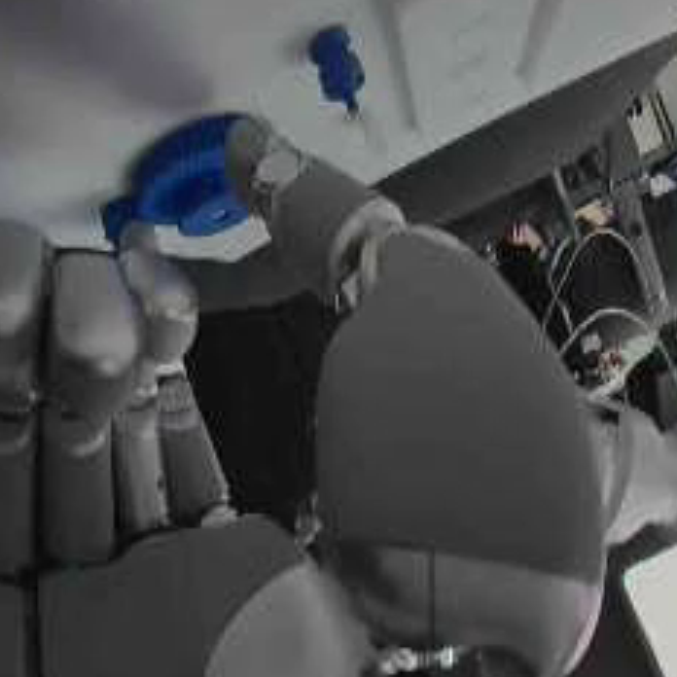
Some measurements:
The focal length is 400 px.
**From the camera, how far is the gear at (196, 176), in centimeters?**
The depth is 12.8 centimeters.

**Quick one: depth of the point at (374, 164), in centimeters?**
The camera is 23.7 centimeters from the point at (374, 164).

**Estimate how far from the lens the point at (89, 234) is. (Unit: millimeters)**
Looks like 154 millimeters.

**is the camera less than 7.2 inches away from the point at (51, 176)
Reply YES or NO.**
YES

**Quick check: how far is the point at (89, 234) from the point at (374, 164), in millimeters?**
Close to 169 millimeters.

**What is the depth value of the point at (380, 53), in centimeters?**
Estimated at 12.7 centimeters.

